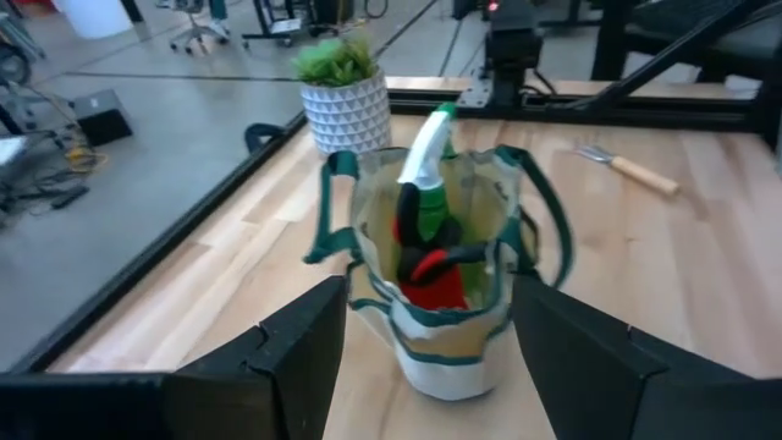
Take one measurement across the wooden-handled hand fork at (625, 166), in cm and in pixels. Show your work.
Real span ≈ 14.5 cm
Opposite edges: (583, 147), (677, 191)
Span in pixels = sqrt((677 - 583)^2 + (191 - 147)^2) = 104 px
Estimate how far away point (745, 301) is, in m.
0.363
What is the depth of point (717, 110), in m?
0.600
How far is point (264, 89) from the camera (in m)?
3.288
